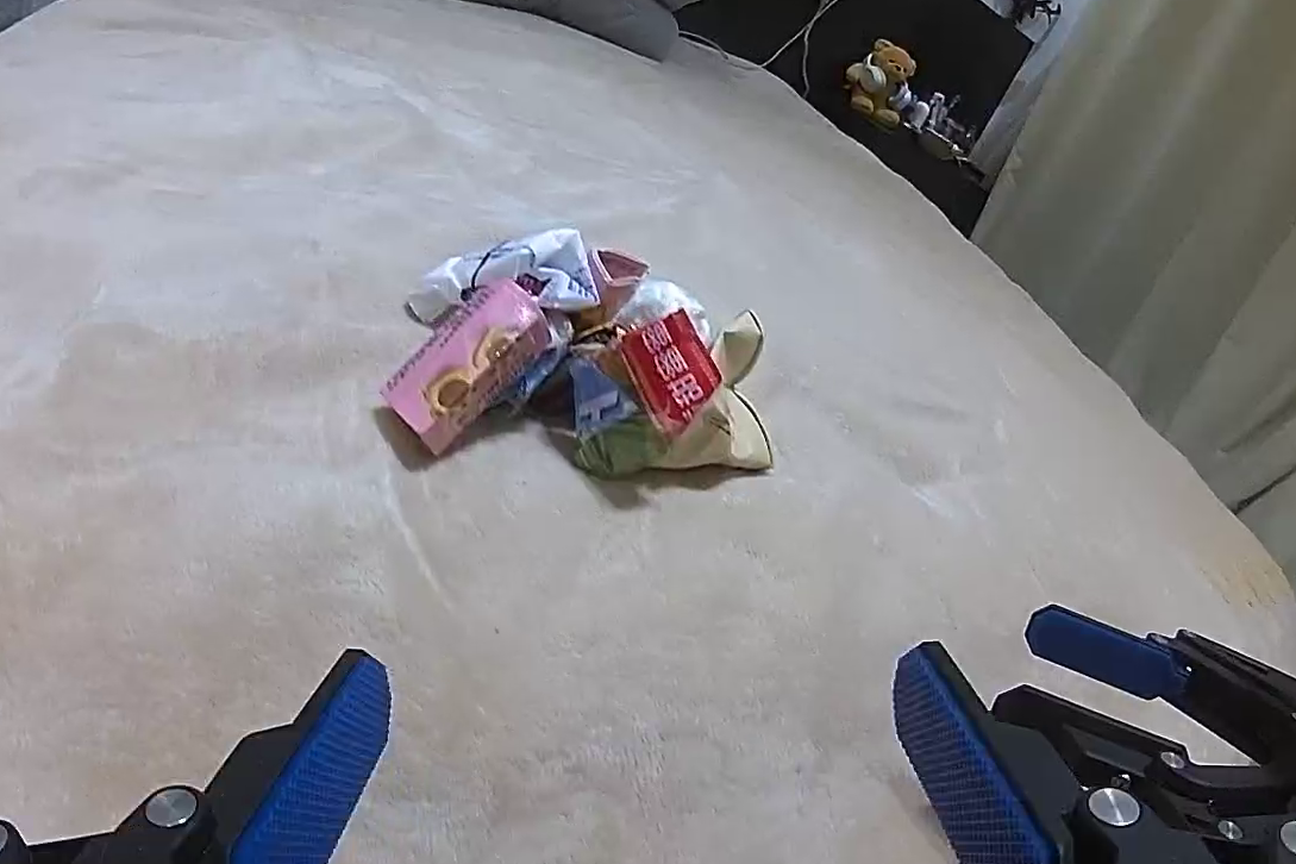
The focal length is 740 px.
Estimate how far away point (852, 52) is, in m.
1.876
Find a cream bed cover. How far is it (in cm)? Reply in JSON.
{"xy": [49, 412], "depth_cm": 17.9}
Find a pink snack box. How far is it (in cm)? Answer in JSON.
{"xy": [465, 370], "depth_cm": 25.2}
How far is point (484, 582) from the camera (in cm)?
23.1
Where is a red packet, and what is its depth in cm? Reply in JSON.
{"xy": [670, 376], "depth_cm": 26.8}
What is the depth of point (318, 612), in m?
0.192
